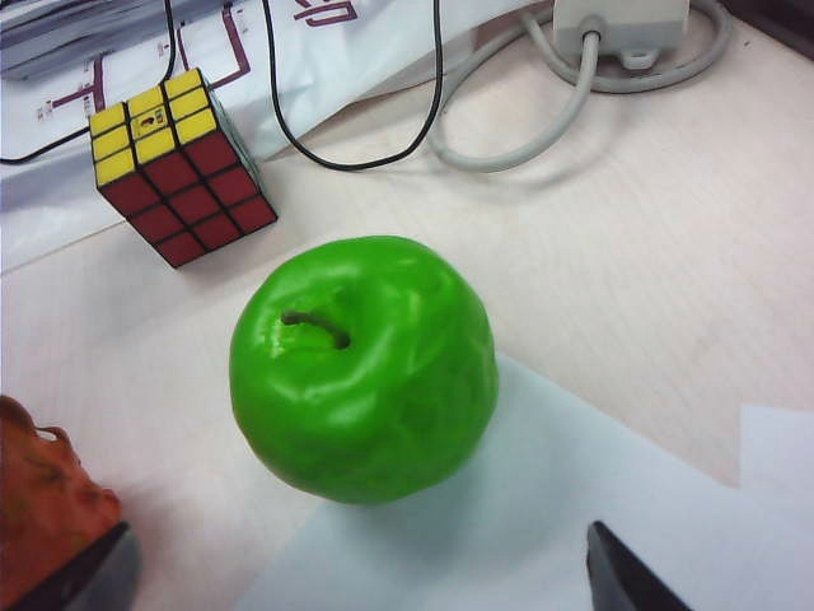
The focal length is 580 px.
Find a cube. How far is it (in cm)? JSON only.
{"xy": [176, 172], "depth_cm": 25.2}
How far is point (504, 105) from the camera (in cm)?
29.9
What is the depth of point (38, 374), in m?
0.269
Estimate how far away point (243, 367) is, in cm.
16.1
